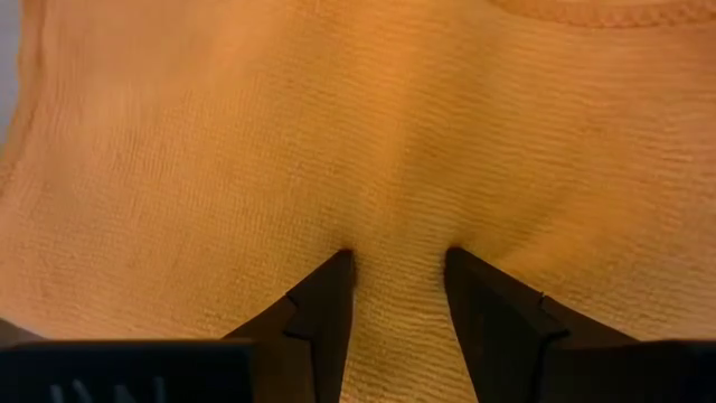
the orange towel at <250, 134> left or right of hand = left
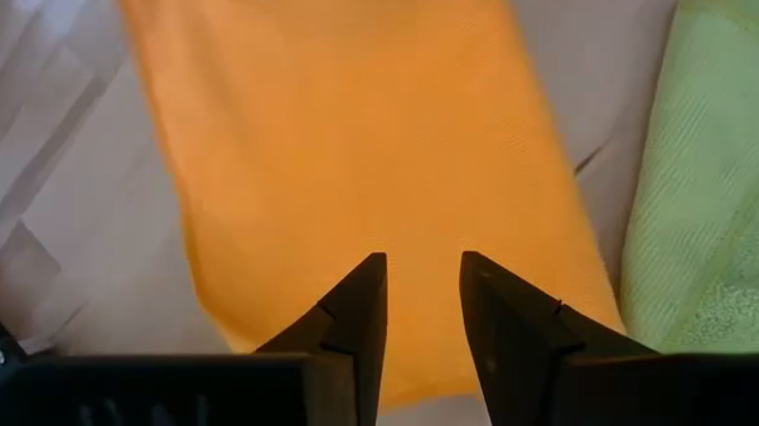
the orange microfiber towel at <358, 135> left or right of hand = left
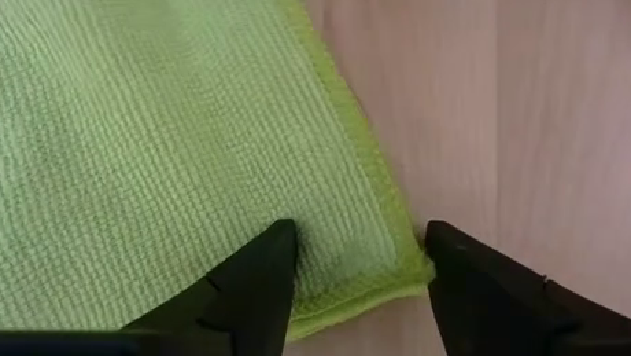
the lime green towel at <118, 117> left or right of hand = left
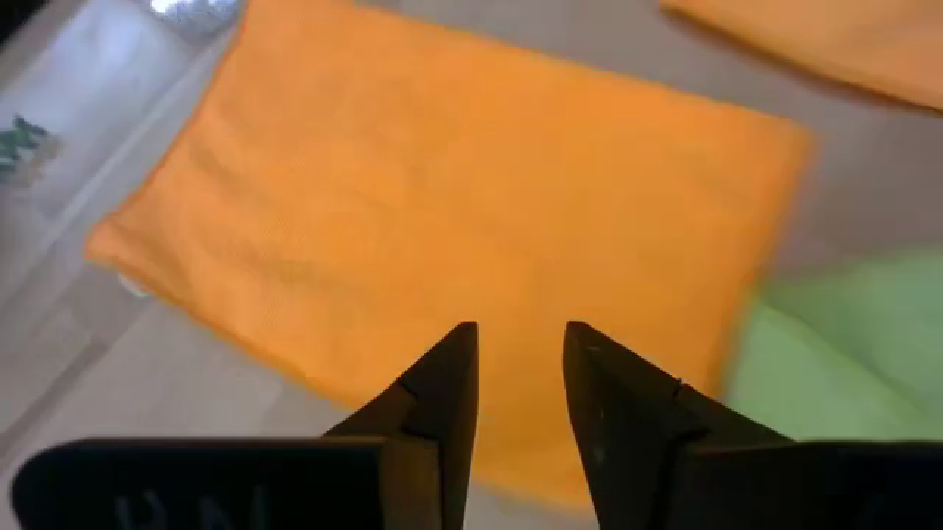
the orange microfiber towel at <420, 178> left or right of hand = left
